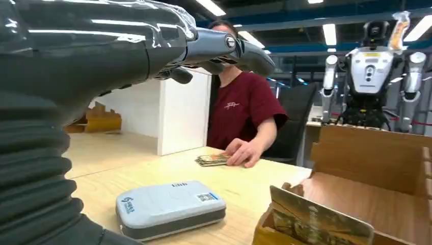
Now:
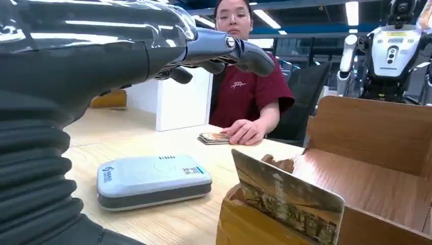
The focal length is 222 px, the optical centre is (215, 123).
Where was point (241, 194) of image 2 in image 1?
[271, 221]
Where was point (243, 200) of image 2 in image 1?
[274, 227]
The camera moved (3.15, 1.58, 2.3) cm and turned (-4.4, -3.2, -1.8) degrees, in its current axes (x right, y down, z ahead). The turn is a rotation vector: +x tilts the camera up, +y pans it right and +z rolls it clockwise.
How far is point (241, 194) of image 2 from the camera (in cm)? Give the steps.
Match in image 1: (271, 221)
Lens distortion: small
Corrected for the turn = (271, 221) rotated by (4.4, 3.2, 1.8) degrees = (280, 204)
Disparity in x = 280 − 241 = 39 px
Pixels from centre = 280 − 215 = 65 px
Depth = (focal length × move right − pixels from centre × move ahead) ÷ disparity = (222 × 3.15 − 65 × 2.3) ÷ 39 = (699.3 − 149.5) ÷ 39 = 549.8 ÷ 39 = 14.1 cm
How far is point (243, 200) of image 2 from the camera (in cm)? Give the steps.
Match in image 1: (274, 227)
Lens distortion: small
Corrected for the turn = (274, 227) rotated by (4.4, 3.2, 1.8) degrees = (282, 210)
Disparity in x = 282 − 243 = 39 px
Pixels from centre = 282 − 215 = 67 px
Depth = (focal length × move right − pixels from centre × move ahead) ÷ disparity = (222 × 3.15 − 67 × 2.3) ÷ 39 = (699.3 − 154.1) ÷ 39 = 545.2 ÷ 39 = 14.0 cm
